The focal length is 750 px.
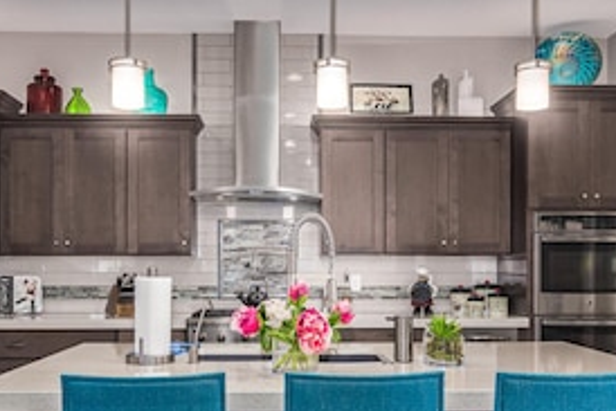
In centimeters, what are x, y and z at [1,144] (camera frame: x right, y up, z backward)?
(-214, 41, -521)

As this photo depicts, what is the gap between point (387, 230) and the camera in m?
5.38

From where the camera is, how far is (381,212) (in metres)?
5.38

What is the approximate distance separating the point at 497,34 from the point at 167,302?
13.6 ft

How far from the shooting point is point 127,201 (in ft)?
17.2

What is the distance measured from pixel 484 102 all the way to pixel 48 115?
319 centimetres

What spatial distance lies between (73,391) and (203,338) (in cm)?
333

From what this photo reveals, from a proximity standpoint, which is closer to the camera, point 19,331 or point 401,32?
point 19,331

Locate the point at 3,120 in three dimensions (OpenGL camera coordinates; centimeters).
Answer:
(-212, 58, -520)

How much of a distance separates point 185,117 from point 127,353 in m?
2.73

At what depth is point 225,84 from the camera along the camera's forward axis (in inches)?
222

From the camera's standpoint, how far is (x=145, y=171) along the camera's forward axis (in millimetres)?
5268

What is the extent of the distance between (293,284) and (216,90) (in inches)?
132

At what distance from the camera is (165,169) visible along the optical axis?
17.3ft

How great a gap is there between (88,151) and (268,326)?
10.4ft

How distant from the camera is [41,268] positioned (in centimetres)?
547

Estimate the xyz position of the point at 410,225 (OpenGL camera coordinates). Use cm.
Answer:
(72, -16, -538)

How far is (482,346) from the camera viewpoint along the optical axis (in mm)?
3196

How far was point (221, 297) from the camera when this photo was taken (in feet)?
18.1
